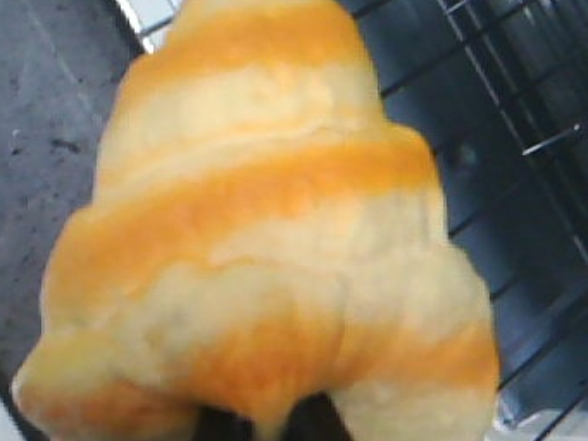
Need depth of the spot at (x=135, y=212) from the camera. 0.121 m.
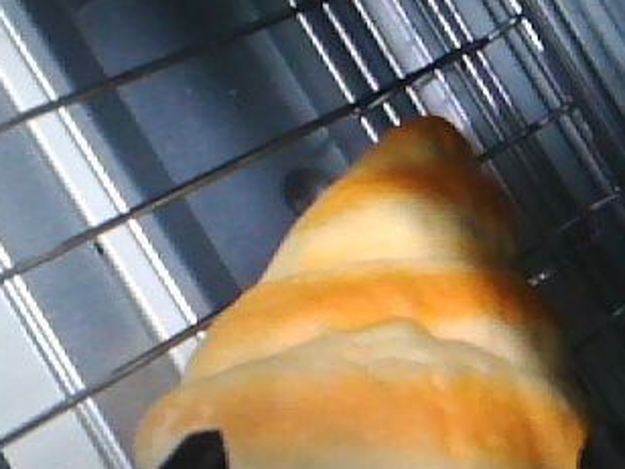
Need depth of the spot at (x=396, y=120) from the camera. 0.286 m.
